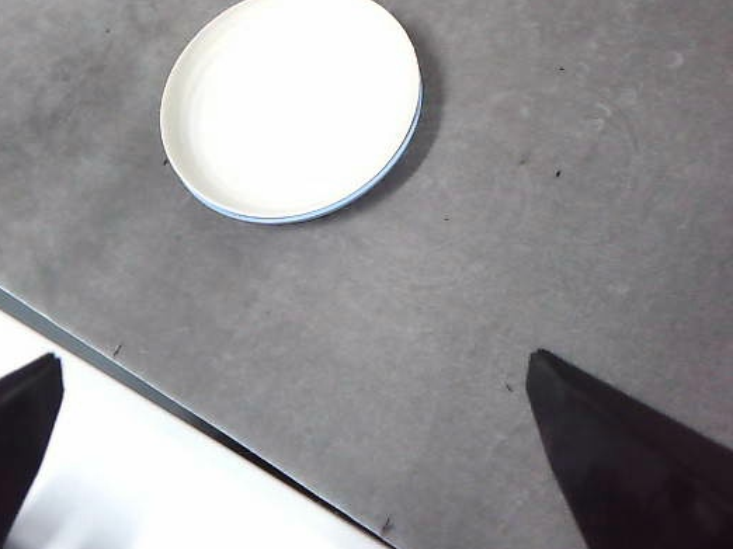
Prompt: How much does the wrist need to advance for the fingertips to be even with the white plate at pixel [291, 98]? Use metres. A rough figure will do.
Response: About 0.40 m.

